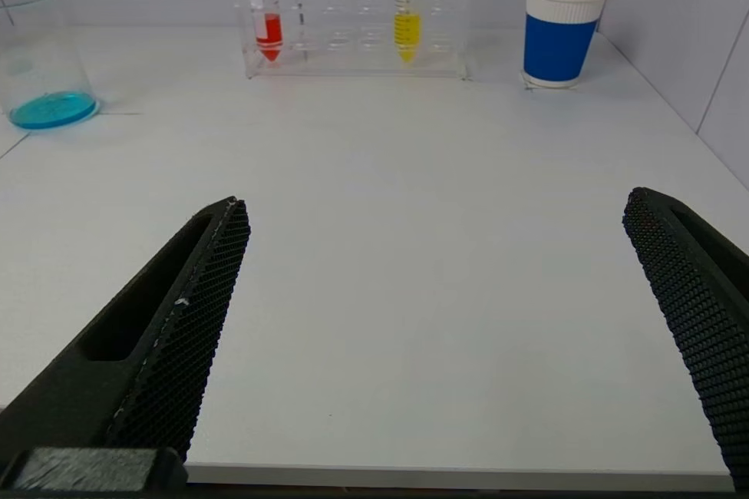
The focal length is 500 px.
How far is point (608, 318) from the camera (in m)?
0.277
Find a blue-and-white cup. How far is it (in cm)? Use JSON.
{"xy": [566, 1], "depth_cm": 45.5}
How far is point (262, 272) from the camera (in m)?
0.306
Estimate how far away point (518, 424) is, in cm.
22.7
